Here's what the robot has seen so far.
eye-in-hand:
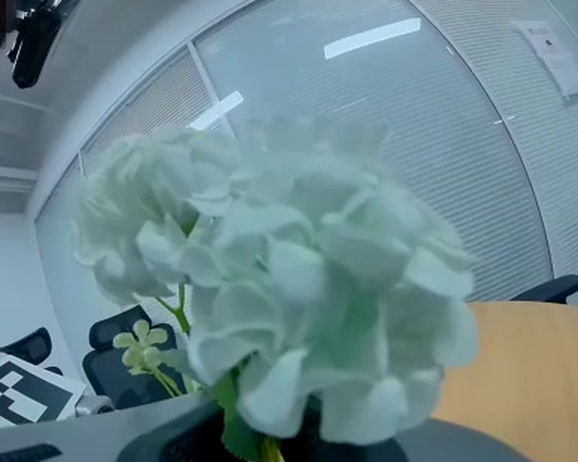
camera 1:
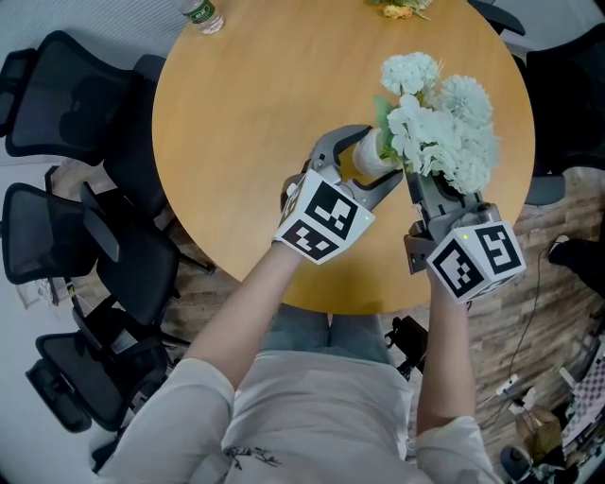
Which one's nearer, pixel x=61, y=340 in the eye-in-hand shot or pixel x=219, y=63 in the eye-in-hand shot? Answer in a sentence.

Pixel x=219, y=63 in the eye-in-hand shot is in front.

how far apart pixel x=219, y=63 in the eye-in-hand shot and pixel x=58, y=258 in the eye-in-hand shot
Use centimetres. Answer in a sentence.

My estimate is 183.3 cm.

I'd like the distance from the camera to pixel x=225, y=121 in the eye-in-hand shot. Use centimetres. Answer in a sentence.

The depth is 96.7 cm.

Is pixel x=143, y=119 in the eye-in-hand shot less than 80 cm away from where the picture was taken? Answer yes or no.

no

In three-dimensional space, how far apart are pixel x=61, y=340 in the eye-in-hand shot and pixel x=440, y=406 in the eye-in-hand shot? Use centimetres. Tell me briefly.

Straight line: 252.5 cm.

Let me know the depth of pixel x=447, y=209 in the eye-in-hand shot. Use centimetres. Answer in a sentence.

The depth is 75.4 cm.

